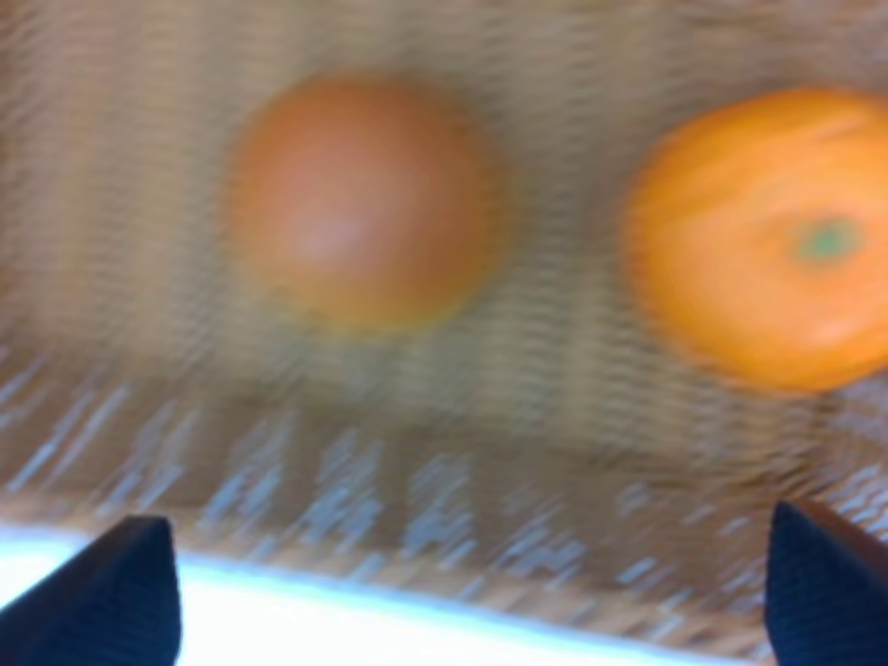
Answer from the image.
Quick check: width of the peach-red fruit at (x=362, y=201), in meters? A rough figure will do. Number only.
0.07
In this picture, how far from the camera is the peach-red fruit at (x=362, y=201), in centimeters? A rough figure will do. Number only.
20
